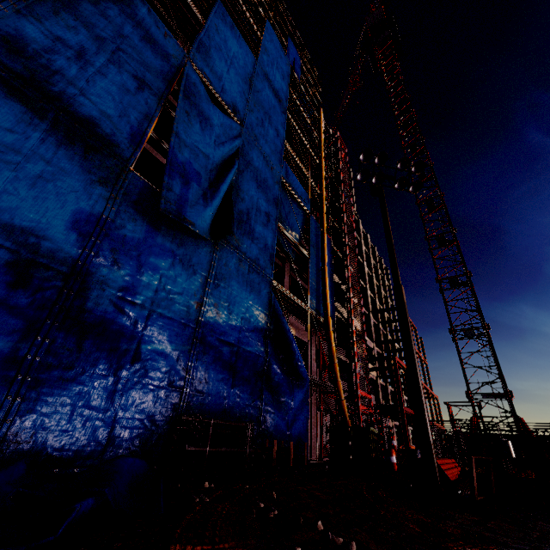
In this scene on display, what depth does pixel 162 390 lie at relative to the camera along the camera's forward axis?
7.89m

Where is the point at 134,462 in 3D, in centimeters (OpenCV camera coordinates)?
(-288, 385, 564)

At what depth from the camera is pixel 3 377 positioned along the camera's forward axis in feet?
17.4

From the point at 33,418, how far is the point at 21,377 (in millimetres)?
838

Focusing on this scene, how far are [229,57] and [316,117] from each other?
1682cm

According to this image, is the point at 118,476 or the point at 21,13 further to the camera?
the point at 21,13

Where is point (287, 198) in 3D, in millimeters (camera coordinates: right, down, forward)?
(877, -5415, 19359)

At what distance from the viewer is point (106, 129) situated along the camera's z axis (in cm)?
843

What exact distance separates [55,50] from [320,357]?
1984 centimetres

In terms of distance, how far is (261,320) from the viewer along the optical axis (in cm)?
1265

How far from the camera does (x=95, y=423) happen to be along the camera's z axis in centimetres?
636

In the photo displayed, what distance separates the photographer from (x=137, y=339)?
7641 mm

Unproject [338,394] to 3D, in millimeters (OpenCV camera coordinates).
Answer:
(3463, 6526, 15078)

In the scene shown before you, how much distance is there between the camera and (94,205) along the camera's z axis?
7.56m

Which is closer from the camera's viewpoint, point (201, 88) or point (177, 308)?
point (177, 308)

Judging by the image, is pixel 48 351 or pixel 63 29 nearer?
pixel 48 351

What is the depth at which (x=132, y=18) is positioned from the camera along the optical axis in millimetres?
10469

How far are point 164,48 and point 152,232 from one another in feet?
28.3

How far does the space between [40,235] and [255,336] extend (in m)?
8.11

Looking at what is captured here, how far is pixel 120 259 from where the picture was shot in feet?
25.6

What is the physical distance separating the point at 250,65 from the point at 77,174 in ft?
53.7

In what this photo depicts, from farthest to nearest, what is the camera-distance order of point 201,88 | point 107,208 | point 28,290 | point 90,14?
point 201,88 → point 90,14 → point 107,208 → point 28,290

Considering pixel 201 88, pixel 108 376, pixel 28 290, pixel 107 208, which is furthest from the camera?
pixel 201 88
